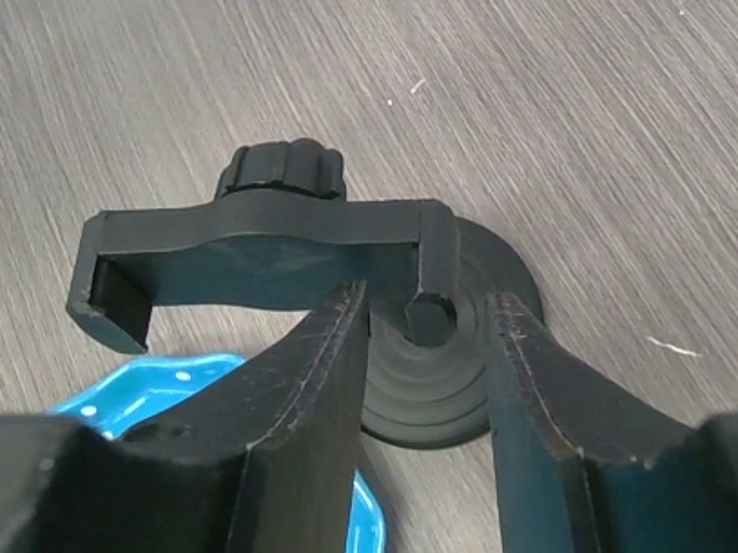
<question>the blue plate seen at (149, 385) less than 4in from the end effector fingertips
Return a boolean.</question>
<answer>False</answer>
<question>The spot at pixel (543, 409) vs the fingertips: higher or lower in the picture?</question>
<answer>Lower</answer>
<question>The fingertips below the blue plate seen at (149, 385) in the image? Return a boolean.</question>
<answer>False</answer>
